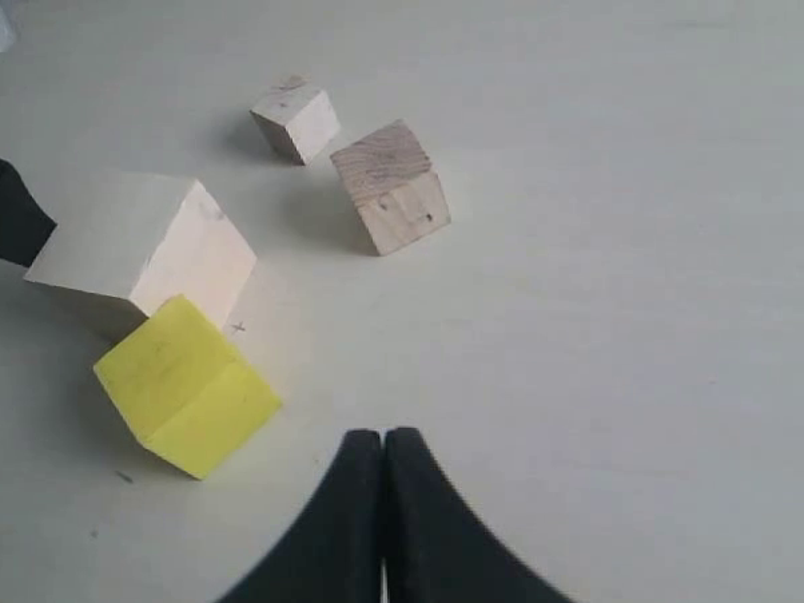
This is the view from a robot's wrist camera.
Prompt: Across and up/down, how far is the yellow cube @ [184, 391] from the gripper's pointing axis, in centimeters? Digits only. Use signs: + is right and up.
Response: [-9.0, -8.0]

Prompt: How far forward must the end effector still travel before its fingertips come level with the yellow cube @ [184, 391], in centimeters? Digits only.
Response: 18.1

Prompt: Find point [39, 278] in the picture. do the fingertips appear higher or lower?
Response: lower

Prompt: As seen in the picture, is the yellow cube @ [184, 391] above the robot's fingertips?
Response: yes

